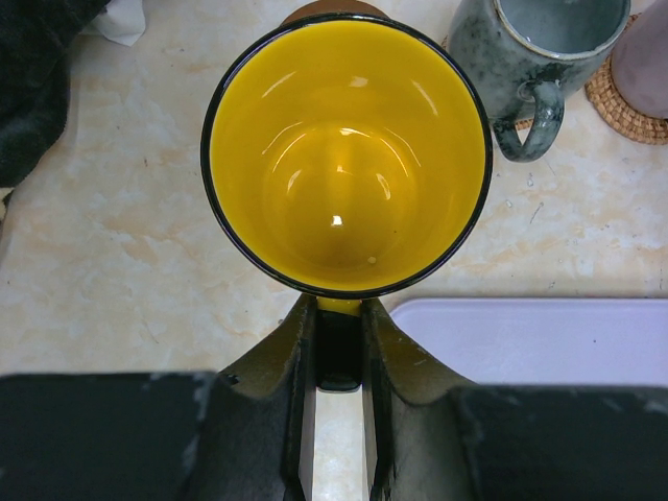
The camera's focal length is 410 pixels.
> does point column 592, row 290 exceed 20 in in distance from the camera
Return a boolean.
False
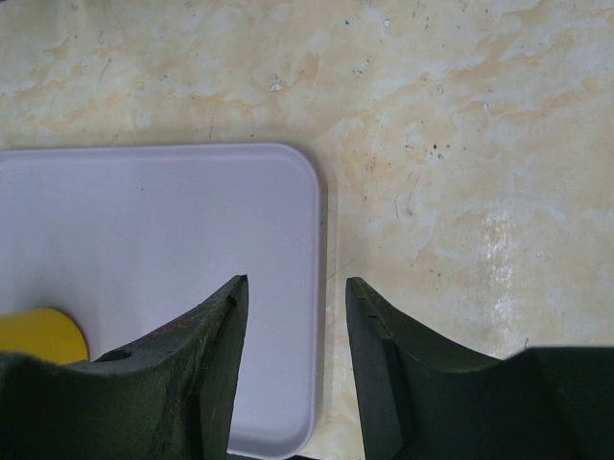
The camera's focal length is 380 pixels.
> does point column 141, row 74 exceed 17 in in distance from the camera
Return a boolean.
False
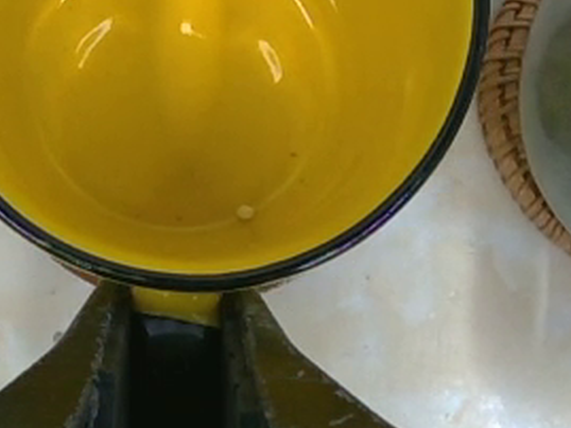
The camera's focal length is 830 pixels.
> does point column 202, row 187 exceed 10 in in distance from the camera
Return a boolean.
False
